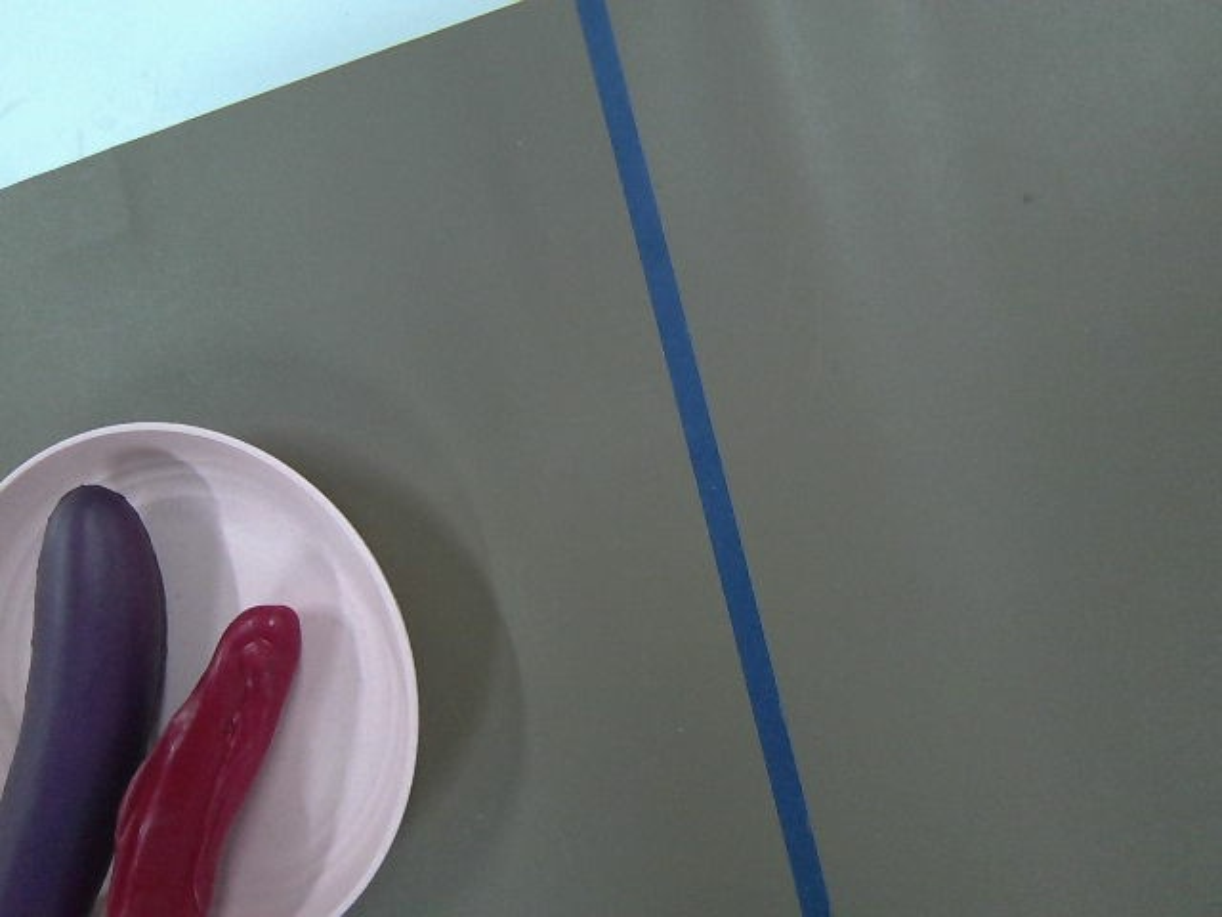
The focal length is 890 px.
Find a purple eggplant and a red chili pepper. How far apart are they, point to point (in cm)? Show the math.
Purple eggplant: at (79, 707), depth ~ 30.7 cm
Red chili pepper: at (201, 784), depth ~ 30.9 cm
Difference in the image plane ~ 5.0 cm
Depth difference = 30.9 - 30.7 = 0.2 cm
Total distance = sqrt(difference in the image plane**2 + depth difference**2) = sqrt(5.0**2 + 0.2**2) = 5.0 cm
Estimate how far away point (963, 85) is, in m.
0.288
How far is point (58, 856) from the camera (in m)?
0.299
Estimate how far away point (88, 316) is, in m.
0.351
